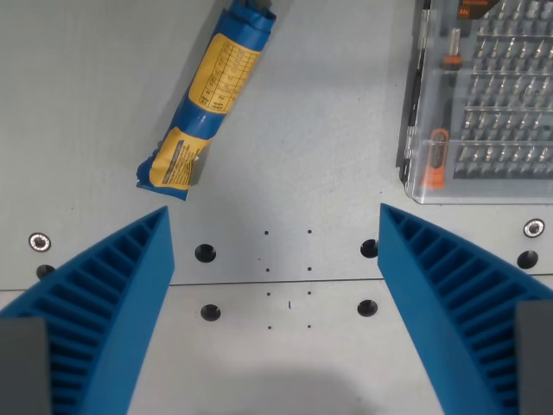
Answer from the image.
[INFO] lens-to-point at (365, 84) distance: 38.7 centimeters
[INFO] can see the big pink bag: nope
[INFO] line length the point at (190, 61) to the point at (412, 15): 15.9 centimeters
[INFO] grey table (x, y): (312, 139)
